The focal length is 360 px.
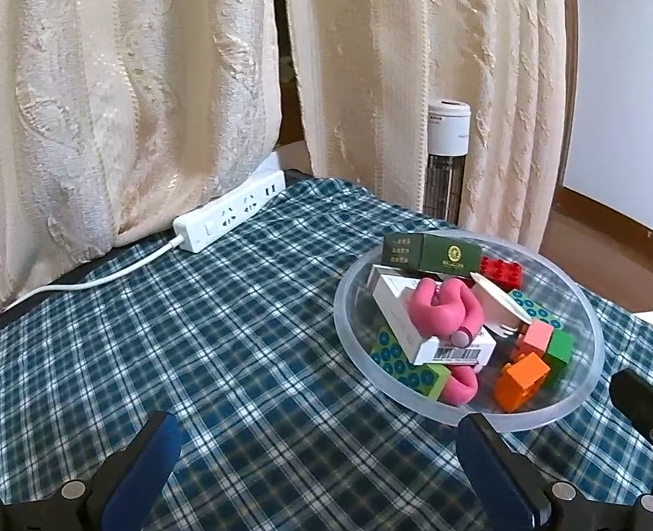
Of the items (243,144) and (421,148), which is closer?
(243,144)

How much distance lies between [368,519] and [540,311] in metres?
0.221

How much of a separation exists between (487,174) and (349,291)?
3.032 ft

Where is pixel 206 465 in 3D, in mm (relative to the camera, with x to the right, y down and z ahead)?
(-78, 127, 194)

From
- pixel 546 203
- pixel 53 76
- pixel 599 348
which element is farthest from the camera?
pixel 546 203

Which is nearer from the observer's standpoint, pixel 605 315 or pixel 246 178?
pixel 605 315

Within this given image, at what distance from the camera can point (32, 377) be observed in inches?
10.17

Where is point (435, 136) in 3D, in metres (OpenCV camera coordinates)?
(0.196, -0.238, 0.600)

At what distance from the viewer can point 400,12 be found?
43.4cm

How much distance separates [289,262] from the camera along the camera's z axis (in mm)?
380

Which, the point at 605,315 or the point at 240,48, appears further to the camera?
the point at 240,48

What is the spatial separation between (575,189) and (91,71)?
2670 mm

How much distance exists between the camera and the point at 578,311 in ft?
0.843

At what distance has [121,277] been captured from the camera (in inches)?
15.37

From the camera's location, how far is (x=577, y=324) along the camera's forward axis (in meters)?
0.255

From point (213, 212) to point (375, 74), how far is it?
1.099 feet

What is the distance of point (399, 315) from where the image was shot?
0.773 feet

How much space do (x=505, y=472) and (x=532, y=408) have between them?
17.8 centimetres

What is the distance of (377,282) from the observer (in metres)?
0.276

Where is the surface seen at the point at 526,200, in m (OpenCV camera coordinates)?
(0.806, -0.287, 1.270)

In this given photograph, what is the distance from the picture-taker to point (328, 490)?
179 millimetres

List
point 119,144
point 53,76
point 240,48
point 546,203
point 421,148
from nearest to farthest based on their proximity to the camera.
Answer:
1. point 53,76
2. point 240,48
3. point 119,144
4. point 421,148
5. point 546,203

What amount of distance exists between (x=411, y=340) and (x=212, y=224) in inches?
11.95
